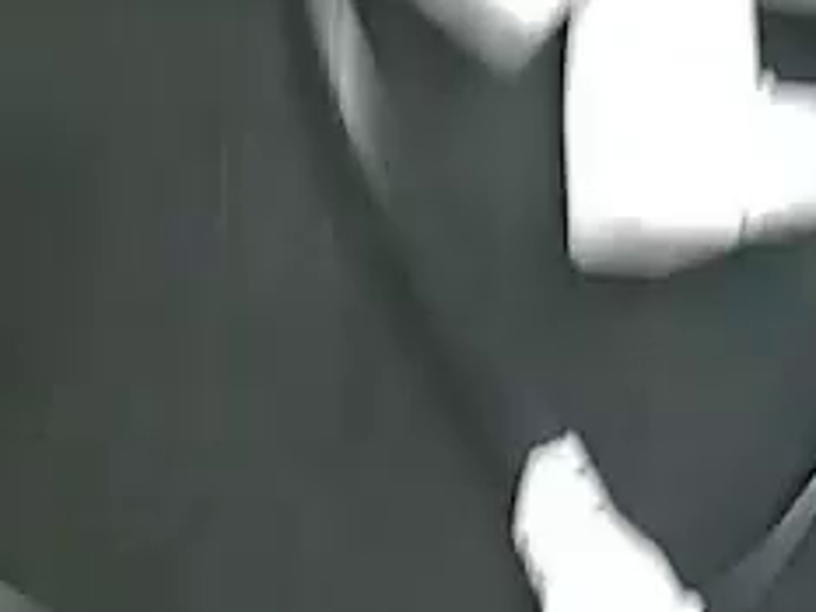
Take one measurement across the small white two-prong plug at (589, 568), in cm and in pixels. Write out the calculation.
Real size ≈ 2.6 cm
Edge pixels: (529, 582), (662, 553)
Size in pixels = √((662 − 529)² + (582 − 553)²) = 136 px
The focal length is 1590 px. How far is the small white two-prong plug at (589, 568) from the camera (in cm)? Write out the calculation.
Distance from the camera = focal length × real size ÷ size in pixels = 1590 × 2.6 ÷ 136 = 30.4 cm
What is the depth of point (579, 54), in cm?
27.9
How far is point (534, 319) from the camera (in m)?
0.291
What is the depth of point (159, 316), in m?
0.274
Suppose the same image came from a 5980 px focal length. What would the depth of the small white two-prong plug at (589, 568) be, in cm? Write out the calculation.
Distance from the camera = focal length × real size ÷ size in pixels = 5980 × 2.6 ÷ 136 = 114.3 cm
